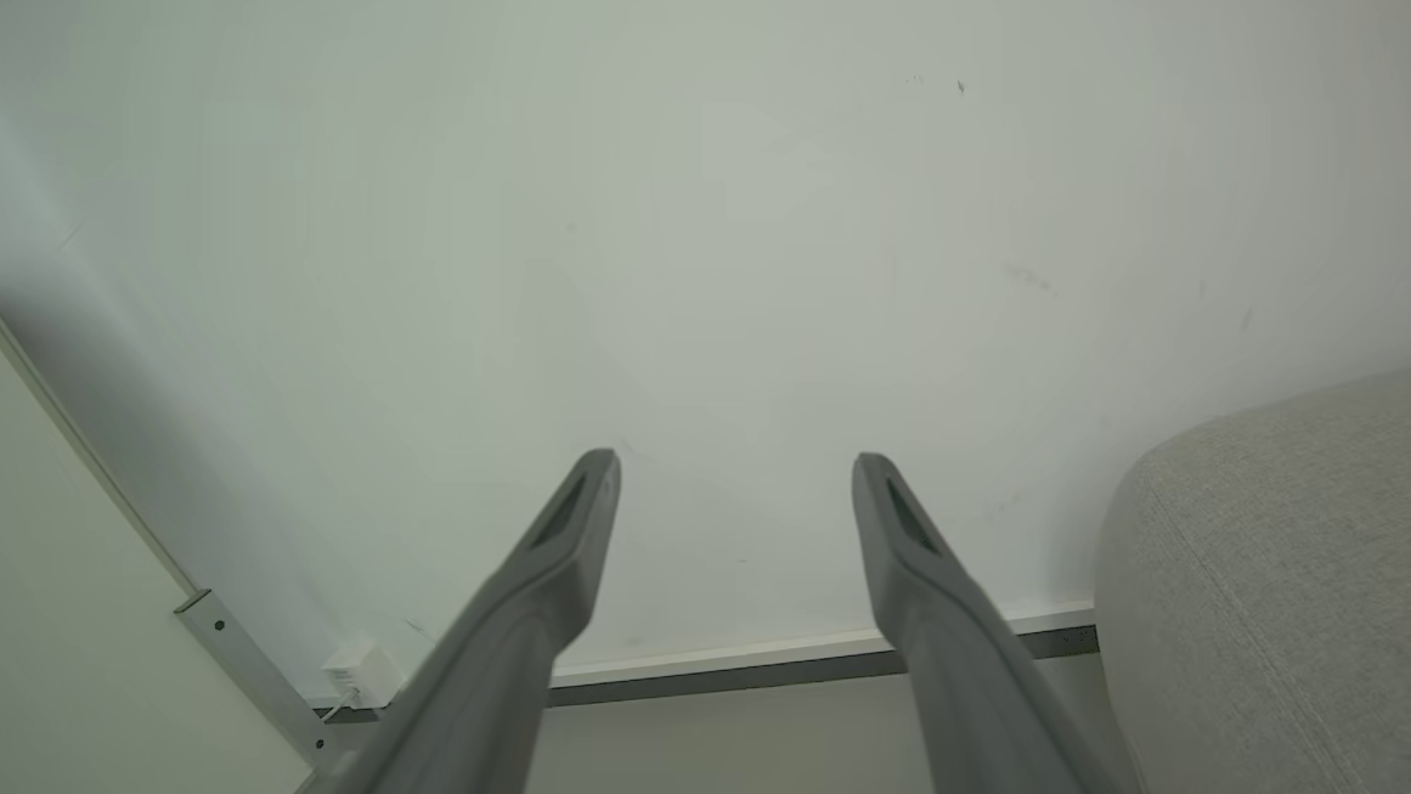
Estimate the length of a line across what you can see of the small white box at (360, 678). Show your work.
Real size ≈ 9.4 cm
Opposite edges: (340, 693), (389, 657)
Size in pixels = √((389 - 340)² + (693 - 657)²) = 61 px
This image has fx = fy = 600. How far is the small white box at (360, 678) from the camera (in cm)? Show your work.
Distance from the camera = focal length · real size / size in pixels = 600 · 9.4 / 61 = 92.5 cm
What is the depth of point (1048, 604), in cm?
65.8
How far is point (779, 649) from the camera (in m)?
0.761
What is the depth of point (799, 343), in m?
0.579
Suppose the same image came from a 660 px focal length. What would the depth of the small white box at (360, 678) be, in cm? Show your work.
Distance from the camera = focal length · real size / size in pixels = 660 · 9.4 / 61 = 101.7 cm
